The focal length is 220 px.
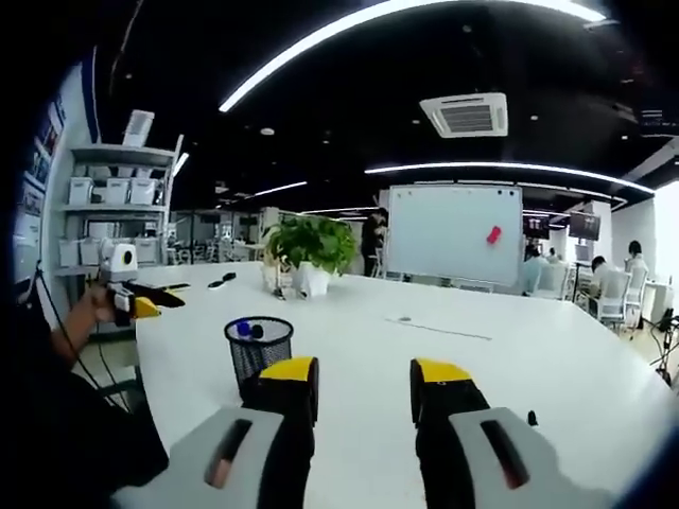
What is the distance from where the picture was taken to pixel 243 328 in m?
0.21

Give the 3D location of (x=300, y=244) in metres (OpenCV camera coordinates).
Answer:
(-0.193, -0.052, 0.768)

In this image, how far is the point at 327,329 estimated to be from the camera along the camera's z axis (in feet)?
1.70

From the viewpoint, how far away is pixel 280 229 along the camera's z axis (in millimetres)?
836

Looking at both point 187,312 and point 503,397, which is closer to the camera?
point 503,397

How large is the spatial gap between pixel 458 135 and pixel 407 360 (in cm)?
301.7

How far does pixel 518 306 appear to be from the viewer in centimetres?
68.7

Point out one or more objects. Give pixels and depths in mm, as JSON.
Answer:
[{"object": "cup", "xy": [259, 351], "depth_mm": 213}]

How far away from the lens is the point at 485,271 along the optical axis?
1.19 m

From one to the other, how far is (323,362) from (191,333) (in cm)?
31.2

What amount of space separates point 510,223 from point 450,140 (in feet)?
8.10

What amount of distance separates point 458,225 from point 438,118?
5.587ft

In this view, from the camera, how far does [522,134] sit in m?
2.11

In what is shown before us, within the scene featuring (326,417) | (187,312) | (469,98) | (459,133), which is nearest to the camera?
(326,417)

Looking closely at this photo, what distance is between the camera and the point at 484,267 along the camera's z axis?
119.4 cm

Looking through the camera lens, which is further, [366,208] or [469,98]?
[366,208]

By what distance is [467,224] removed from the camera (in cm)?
124.2

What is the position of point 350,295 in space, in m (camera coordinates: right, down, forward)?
(-0.020, 0.143, 0.875)
